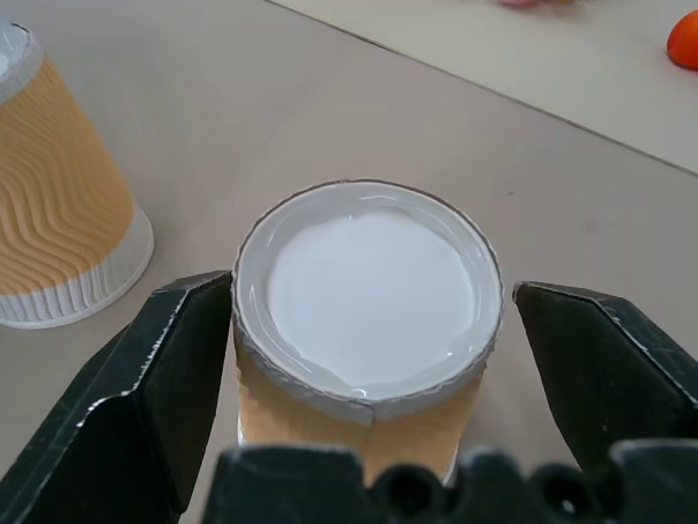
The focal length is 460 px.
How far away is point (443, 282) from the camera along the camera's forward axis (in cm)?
8.9

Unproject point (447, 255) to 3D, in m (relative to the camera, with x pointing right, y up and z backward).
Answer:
(0.020, 0.001, -0.093)

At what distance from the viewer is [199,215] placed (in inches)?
8.35

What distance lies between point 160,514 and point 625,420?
69 mm

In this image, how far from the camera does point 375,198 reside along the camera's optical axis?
3.92 inches

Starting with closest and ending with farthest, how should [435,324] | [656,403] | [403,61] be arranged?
[656,403] → [435,324] → [403,61]

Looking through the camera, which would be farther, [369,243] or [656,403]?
[369,243]

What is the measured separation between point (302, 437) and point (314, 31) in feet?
1.05

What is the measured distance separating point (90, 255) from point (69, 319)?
2.7cm

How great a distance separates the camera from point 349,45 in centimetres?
32.3

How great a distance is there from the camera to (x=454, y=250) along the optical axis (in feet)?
0.31

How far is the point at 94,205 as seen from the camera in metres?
0.17

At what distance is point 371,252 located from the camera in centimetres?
9.3

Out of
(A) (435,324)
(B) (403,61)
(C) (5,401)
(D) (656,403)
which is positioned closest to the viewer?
(D) (656,403)

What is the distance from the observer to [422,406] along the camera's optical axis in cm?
7.6

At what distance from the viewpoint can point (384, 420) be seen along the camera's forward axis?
7.6 cm

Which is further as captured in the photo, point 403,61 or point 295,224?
point 403,61

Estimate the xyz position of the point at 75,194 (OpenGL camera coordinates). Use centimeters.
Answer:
(-9.4, 2.3, -15.7)

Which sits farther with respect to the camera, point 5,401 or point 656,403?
point 5,401

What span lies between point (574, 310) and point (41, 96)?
158 mm

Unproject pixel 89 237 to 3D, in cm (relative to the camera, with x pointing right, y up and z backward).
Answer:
(-9.6, 0.9, -16.7)

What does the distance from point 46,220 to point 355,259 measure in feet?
0.39

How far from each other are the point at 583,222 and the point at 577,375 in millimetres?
163
